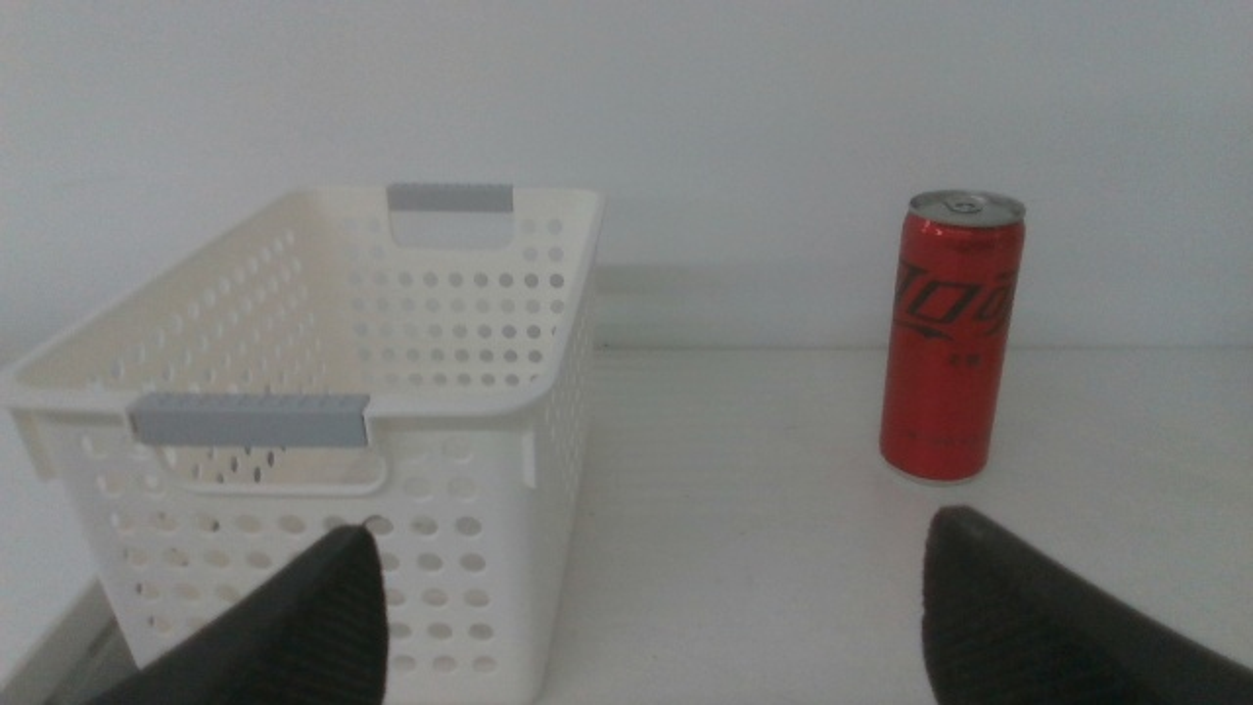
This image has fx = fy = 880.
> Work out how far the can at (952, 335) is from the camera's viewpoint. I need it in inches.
Maybe 17 inches.
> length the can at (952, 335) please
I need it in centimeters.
About 15 centimeters, I think.
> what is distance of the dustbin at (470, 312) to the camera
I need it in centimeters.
It's about 54 centimeters away.
